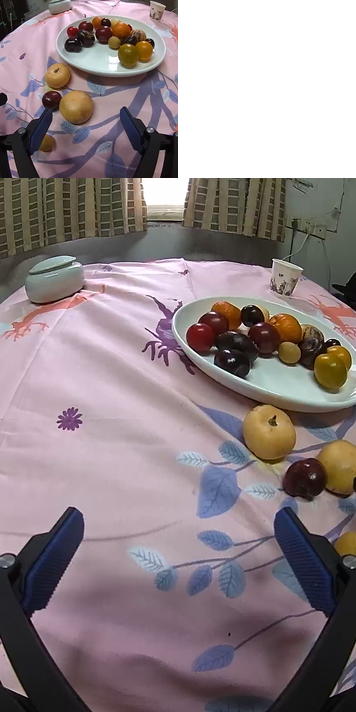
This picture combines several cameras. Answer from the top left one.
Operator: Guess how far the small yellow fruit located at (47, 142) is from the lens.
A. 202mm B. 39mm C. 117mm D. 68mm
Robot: C
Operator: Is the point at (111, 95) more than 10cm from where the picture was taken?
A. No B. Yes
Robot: B
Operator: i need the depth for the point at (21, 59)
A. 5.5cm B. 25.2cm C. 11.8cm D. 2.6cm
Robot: B
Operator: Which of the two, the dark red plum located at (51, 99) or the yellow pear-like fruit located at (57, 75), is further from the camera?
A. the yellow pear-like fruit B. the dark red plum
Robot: A
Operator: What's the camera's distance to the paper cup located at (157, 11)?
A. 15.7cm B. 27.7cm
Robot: B
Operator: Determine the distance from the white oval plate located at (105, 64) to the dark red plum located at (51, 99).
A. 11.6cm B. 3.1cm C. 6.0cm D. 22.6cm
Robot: A
